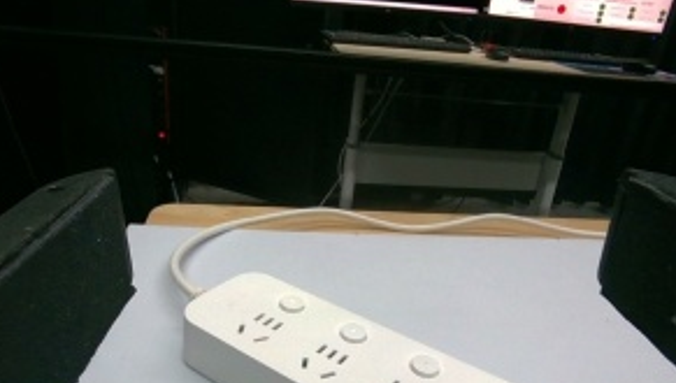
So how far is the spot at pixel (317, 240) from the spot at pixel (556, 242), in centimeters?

~23.9 centimeters

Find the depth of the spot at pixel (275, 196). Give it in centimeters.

~229.0 centimeters

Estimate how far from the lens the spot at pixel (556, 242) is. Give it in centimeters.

~50.0 centimeters

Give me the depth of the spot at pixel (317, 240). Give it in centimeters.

~45.4 centimeters

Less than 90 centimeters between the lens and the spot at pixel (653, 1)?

no

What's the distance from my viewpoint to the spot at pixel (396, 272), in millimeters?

~411 millimeters

